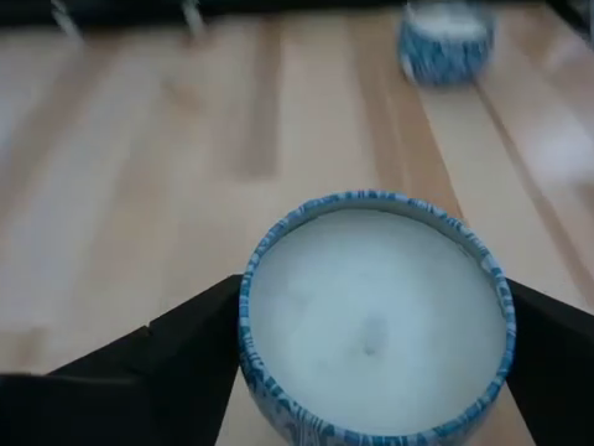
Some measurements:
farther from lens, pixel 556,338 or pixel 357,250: pixel 357,250
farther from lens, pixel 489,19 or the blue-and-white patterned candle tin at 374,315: pixel 489,19
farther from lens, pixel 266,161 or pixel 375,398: pixel 266,161
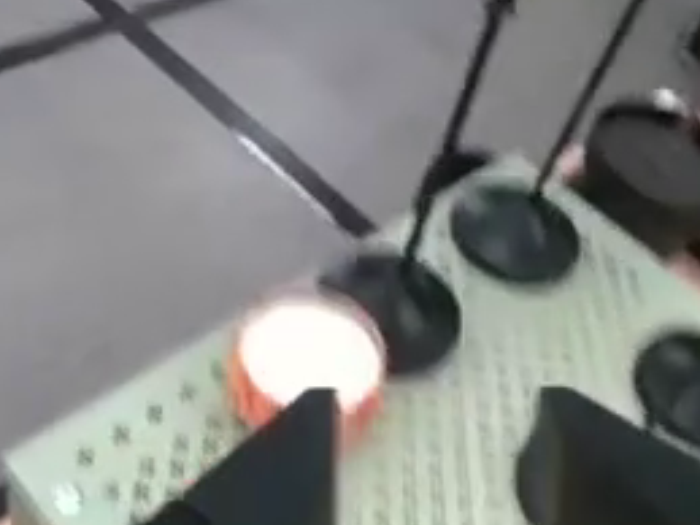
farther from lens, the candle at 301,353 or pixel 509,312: pixel 509,312
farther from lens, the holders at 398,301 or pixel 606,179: pixel 606,179
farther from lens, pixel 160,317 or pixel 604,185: pixel 160,317
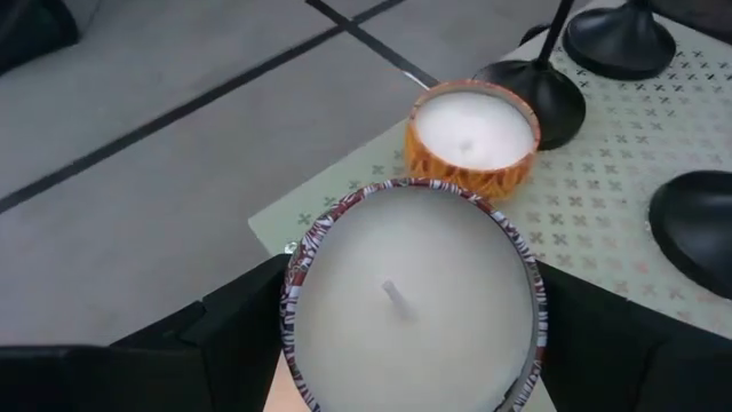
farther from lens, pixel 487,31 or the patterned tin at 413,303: pixel 487,31
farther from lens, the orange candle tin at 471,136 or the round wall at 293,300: the orange candle tin
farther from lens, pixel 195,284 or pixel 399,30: pixel 399,30
